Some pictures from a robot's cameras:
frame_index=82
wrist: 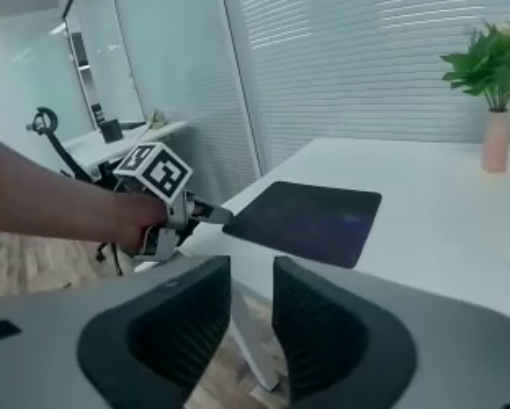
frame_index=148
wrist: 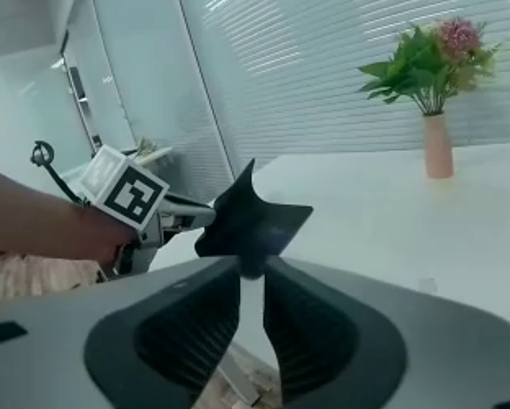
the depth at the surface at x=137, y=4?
Approximately 103.5 cm
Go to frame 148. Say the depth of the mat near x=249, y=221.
Approximately 55.0 cm
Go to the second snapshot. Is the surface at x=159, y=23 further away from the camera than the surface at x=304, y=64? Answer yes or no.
Yes
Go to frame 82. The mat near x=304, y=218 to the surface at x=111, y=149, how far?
Approximately 119.4 cm
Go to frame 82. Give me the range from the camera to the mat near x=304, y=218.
Approximately 49.3 cm
